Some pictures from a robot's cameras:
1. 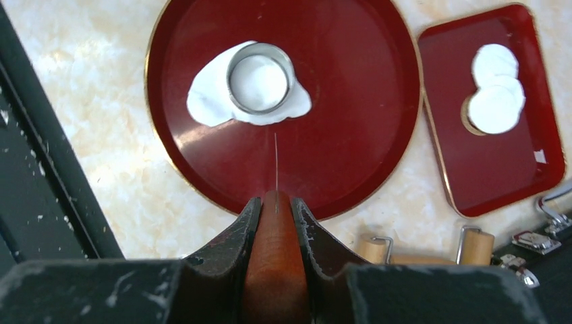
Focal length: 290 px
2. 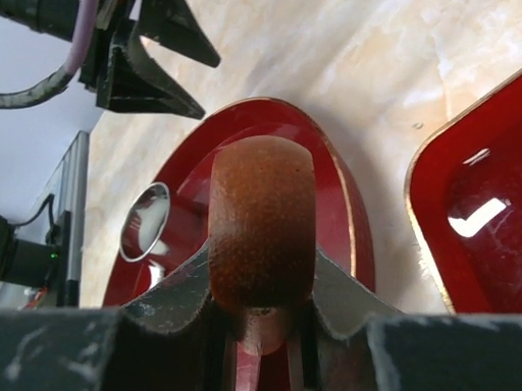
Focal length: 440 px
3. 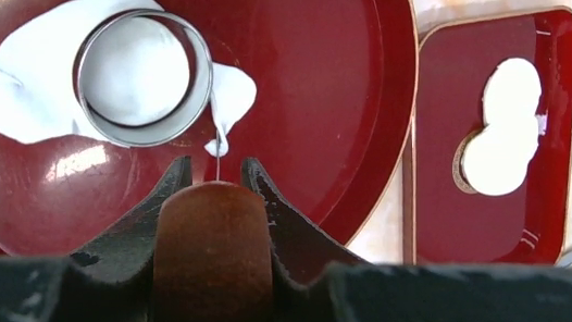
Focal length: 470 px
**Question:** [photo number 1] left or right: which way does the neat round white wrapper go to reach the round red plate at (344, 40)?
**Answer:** Left.

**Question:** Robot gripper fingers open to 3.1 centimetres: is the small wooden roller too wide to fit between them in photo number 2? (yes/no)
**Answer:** No.

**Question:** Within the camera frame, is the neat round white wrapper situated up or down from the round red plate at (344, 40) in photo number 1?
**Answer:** Down.

